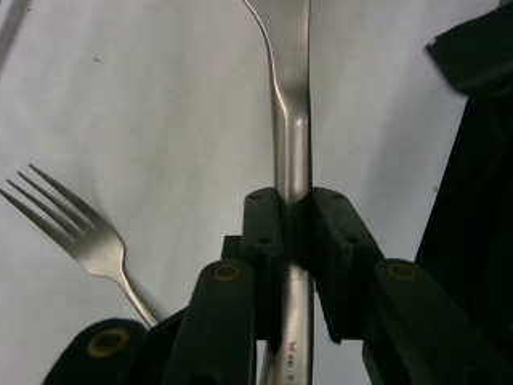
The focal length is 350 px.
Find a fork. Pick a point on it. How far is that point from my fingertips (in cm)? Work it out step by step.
Where the fingertips would meet: at (293, 215), depth: about 11.4 cm
Fork: at (88, 238), depth: about 17.3 cm
Ahead = object depth - fingertip depth = 17.3 - 11.4 = 5.9 cm
Right of the fingertips: about -9.7 cm
Down from the fingertips: about 1.5 cm
Total distance = sqrt(ahead^2 + right^2 + down^2) = sqrt(5.9^2 + (-9.7)^2 + 1.5^2) = 11.5 cm
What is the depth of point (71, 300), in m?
0.17
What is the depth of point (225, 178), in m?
0.18
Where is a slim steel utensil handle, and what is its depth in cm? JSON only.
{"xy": [289, 36], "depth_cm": 8.4}
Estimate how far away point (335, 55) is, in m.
0.20
